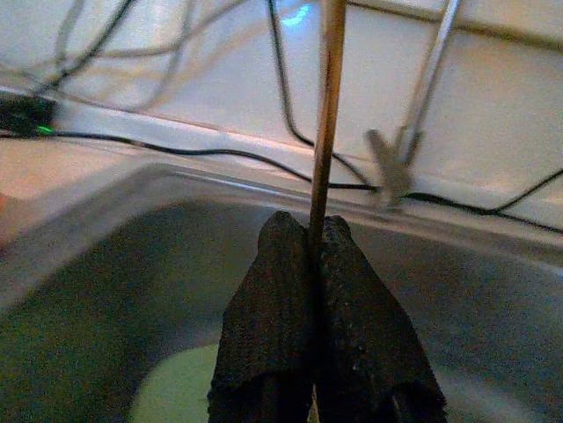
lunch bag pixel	No lunch bag visible.
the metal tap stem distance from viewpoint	14 inches.
